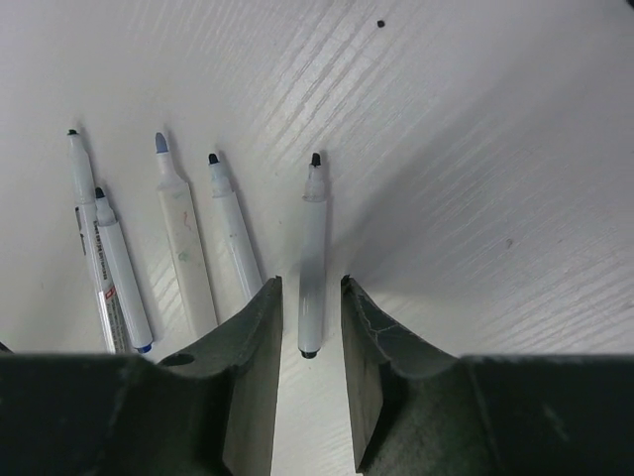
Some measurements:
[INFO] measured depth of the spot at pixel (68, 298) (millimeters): 208
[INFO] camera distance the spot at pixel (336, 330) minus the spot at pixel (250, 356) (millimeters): 87
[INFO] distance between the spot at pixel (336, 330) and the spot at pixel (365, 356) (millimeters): 85
